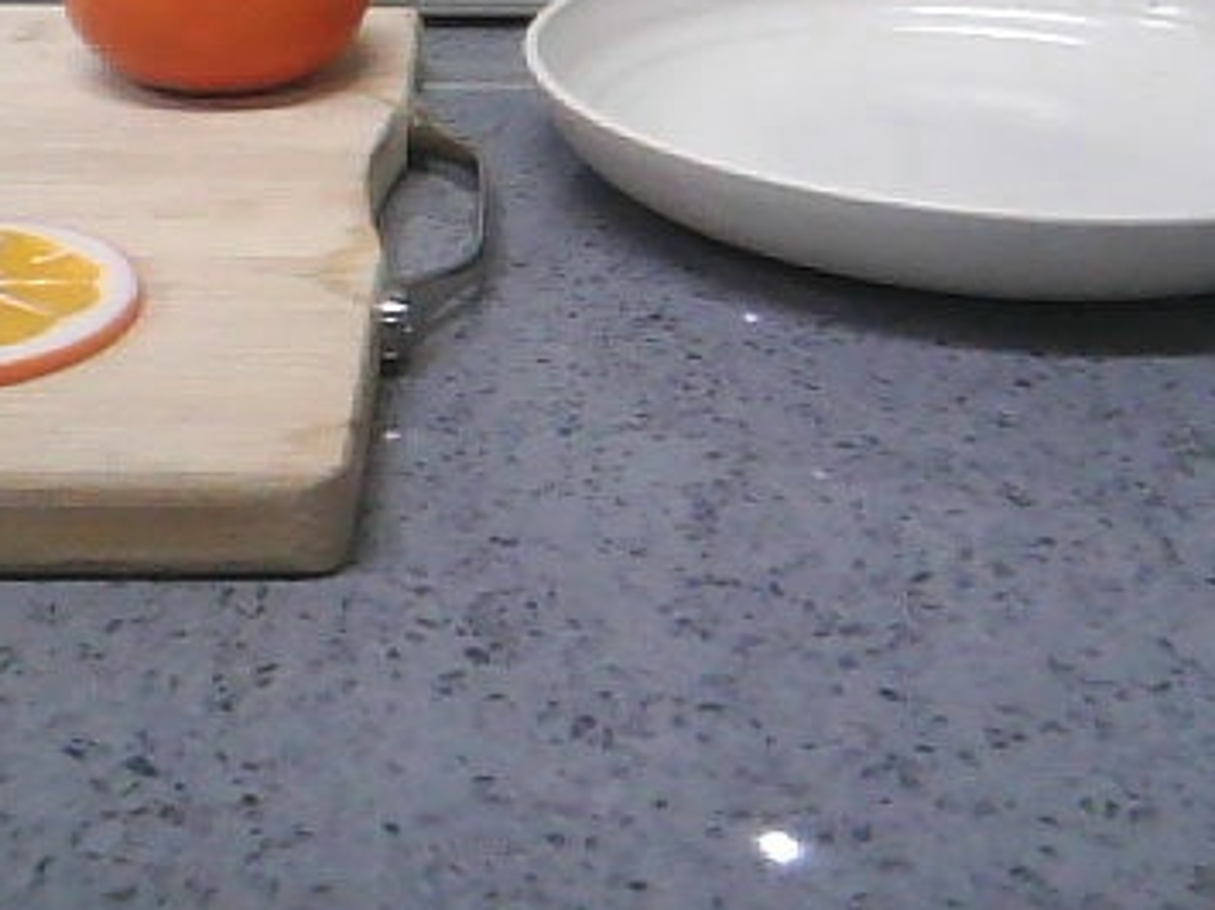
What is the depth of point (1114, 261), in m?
0.289
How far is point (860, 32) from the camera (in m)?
0.453
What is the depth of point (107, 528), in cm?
23.2
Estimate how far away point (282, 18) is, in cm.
36.2
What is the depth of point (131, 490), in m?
0.230
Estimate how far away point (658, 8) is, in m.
0.440
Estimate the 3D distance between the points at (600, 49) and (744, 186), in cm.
12.9
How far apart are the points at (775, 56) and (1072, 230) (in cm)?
17.0
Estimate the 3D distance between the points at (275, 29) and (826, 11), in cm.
16.7
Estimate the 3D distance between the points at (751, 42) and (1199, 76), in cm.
11.1
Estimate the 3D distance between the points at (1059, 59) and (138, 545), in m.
0.300
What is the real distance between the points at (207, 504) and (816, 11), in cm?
27.9
